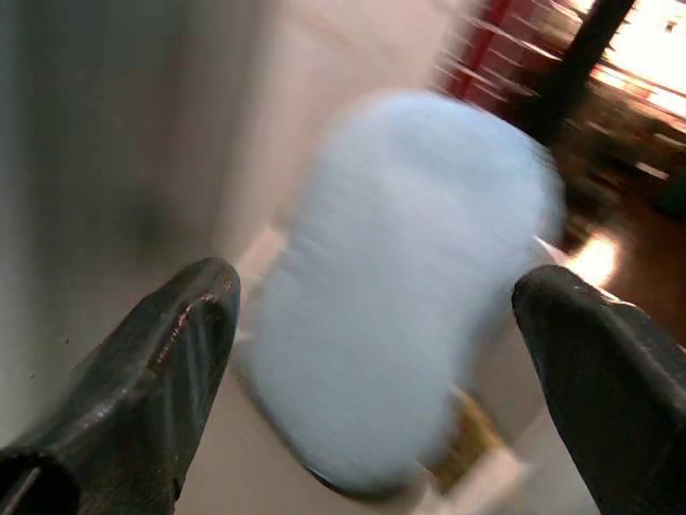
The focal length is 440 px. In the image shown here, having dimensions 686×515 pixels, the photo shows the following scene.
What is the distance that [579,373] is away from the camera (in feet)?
0.25

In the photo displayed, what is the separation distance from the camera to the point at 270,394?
1.803 ft

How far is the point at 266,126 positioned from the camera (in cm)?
81.4

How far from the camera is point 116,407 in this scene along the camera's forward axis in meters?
0.06

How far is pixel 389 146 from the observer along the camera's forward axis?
1.637 feet

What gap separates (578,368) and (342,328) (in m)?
0.42

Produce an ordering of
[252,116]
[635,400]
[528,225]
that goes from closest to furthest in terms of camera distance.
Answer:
[635,400] → [528,225] → [252,116]

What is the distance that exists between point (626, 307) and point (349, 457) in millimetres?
465

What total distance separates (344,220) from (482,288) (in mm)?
172

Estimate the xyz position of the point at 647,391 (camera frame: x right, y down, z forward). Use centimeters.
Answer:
(4.3, 2.0, 6.2)

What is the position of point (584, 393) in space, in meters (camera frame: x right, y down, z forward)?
(0.042, 0.025, 0.075)

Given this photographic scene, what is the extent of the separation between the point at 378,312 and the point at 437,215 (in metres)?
0.12

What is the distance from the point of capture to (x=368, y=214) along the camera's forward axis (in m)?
0.49

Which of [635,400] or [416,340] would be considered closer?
[635,400]

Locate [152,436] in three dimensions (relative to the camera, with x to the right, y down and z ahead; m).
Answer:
(-0.027, 0.026, 0.062)

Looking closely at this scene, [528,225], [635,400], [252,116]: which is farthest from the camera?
[252,116]

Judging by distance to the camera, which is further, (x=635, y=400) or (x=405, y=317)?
(x=405, y=317)

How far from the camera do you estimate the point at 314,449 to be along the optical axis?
50.9 centimetres

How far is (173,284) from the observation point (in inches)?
3.20

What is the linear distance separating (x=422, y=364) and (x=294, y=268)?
7.69 inches

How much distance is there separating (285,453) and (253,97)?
0.59 metres

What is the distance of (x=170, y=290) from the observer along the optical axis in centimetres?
7.9

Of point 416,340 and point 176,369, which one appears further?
point 416,340
